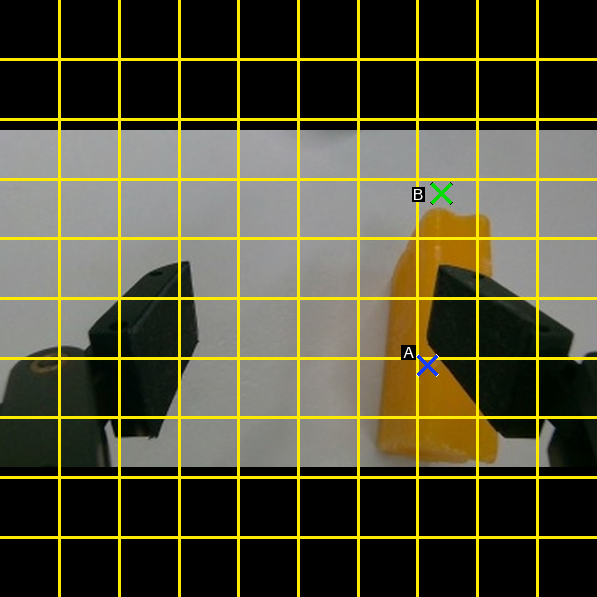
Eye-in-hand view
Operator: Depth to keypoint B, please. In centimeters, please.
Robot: 26.0
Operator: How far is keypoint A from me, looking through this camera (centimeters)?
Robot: 14.6
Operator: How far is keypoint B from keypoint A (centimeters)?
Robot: 16.0
